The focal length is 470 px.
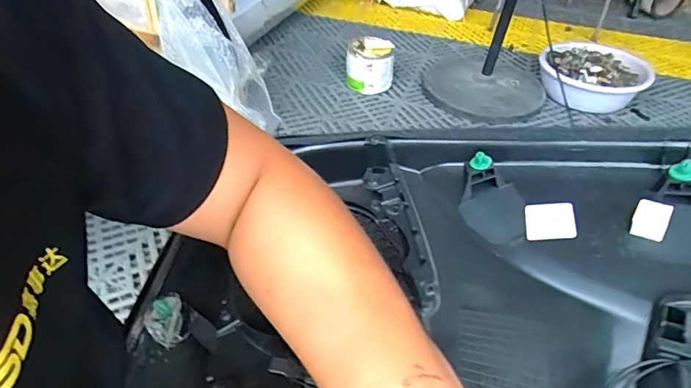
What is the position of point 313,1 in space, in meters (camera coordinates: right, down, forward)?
(-0.179, -1.074, 2.637)

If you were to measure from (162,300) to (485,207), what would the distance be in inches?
11.54

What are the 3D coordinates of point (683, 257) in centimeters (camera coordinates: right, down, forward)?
(24.5, 4.6, 34.3)

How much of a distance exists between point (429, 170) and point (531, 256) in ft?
0.466

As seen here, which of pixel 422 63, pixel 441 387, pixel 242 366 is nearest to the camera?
pixel 441 387

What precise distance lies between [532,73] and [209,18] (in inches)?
48.77

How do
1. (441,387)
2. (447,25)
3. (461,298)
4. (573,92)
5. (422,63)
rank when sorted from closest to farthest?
(441,387) < (461,298) < (573,92) < (422,63) < (447,25)

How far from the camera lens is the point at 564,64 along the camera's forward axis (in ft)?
5.834

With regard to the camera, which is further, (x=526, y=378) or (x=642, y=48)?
(x=642, y=48)

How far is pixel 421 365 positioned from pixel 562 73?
1722mm

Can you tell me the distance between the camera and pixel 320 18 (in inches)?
91.65

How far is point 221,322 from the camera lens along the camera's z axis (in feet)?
1.445

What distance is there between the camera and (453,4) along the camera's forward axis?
2.372 metres

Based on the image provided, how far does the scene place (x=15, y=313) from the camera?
0.708 feet

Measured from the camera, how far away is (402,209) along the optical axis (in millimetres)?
454

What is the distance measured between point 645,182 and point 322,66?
164.0cm

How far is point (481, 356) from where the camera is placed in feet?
1.045

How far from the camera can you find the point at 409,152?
49.3 centimetres

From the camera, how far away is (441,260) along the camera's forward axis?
396 mm

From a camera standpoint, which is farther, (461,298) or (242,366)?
(242,366)

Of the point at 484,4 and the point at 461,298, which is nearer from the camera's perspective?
the point at 461,298

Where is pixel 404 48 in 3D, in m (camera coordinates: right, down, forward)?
(0.267, -0.657, 2.127)

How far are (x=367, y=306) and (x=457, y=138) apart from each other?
0.246 m
